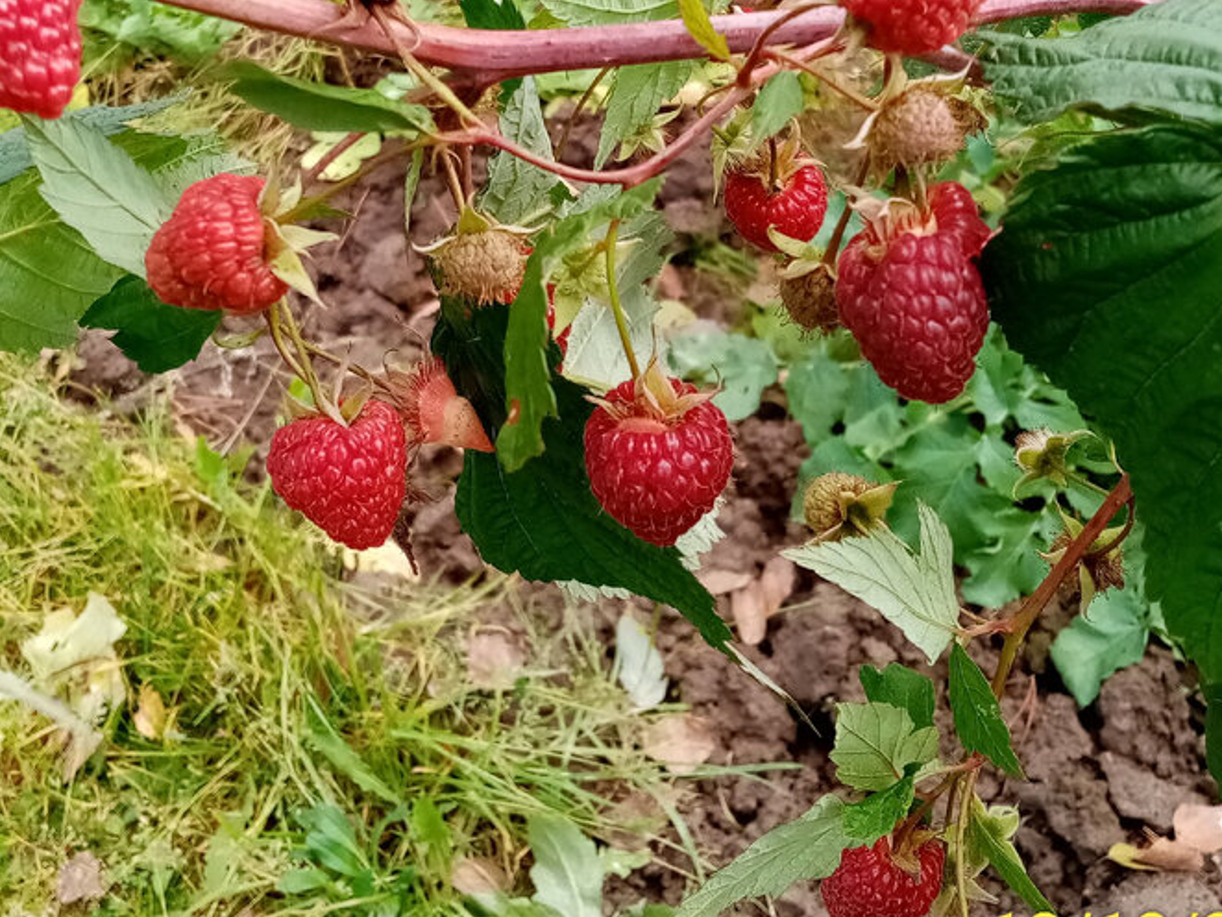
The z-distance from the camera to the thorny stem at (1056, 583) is 26.9cm.
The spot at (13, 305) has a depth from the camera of 28.7cm.
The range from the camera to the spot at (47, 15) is 19.5cm.
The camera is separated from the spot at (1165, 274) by 20.3cm.
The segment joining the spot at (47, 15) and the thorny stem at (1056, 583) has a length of 15.9cm.
